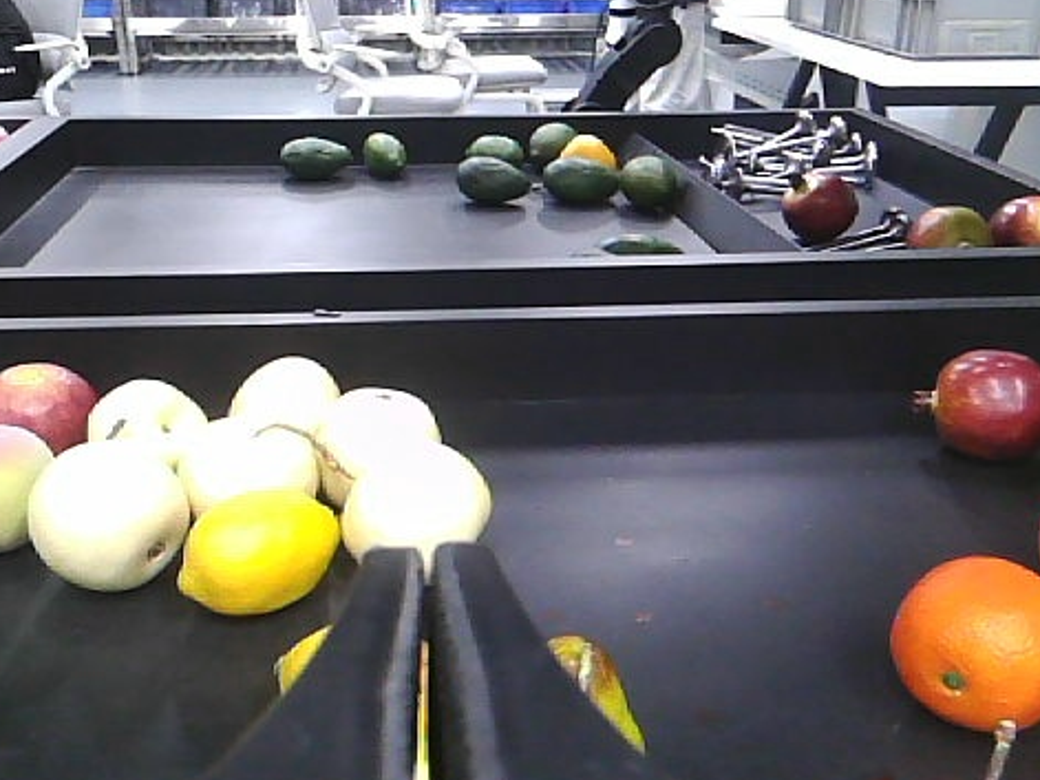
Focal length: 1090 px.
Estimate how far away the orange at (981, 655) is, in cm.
50.7
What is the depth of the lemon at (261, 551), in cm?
58.9
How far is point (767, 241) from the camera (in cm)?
109.1
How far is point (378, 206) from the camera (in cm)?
138.1
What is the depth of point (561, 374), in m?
0.852
